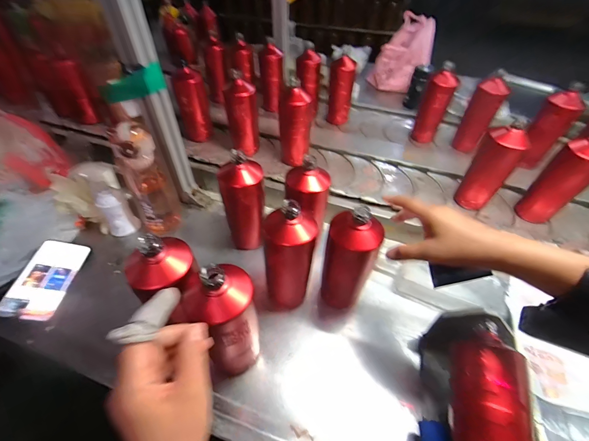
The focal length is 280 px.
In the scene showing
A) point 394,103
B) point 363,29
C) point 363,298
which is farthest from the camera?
point 363,29

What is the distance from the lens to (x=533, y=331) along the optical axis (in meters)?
0.299

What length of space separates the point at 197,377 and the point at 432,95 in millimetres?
825

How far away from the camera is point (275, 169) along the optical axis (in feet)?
2.509

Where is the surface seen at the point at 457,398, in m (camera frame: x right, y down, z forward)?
(0.203, 0.222, 0.354)

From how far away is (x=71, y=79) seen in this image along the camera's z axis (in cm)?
83.5

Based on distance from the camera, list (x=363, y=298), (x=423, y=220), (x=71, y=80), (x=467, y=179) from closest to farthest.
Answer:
(x=423, y=220)
(x=363, y=298)
(x=467, y=179)
(x=71, y=80)

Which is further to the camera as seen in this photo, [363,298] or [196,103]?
[196,103]

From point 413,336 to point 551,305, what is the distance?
0.246 meters

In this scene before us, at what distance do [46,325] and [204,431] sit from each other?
0.413 m

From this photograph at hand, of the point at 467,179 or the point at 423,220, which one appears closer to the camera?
the point at 423,220

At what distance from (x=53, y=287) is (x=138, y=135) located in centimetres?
31.3

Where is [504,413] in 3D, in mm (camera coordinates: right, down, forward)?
(228, 210, 309)

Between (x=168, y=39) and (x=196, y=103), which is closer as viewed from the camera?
(x=196, y=103)

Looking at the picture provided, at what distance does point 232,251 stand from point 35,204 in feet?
1.301

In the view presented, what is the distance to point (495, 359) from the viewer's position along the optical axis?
336 mm

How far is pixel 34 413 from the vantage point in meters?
0.793

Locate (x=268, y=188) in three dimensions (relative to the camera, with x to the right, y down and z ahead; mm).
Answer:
(-67, -81, 718)

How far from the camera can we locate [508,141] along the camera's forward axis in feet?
1.821

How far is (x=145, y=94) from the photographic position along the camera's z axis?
500 mm

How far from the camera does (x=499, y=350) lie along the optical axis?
34.3 cm

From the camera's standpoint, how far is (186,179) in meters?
0.658

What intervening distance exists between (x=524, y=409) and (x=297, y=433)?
0.274 metres
